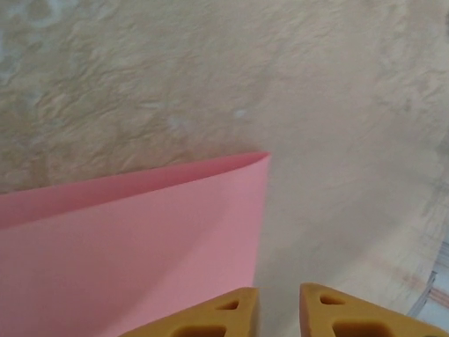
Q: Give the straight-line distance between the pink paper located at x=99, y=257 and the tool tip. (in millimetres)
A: About 50 mm from the pink paper located at x=99, y=257.
